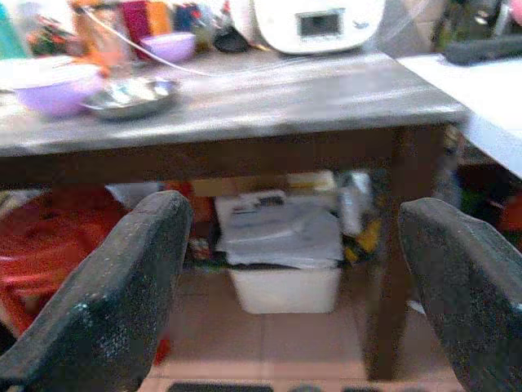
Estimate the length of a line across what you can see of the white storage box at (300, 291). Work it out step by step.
Physical size ≈ 29.0 cm
Edge pixels: (237, 292), (337, 291)
Size in pixels = √((337 − 237)² + (292 − 291)²) = 100 px
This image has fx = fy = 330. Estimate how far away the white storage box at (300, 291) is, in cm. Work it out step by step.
Distance from the camera = focal length × physical size ÷ size in pixels = 330 × 29.0 ÷ 100 = 95.7 cm
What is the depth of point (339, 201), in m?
1.001
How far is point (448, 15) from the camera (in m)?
0.841
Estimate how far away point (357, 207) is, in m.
0.985
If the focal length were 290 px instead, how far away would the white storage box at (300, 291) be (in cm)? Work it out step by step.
Distance from the camera = focal length × physical size ÷ size in pixels = 290 × 29.0 ÷ 100 = 84.1 cm
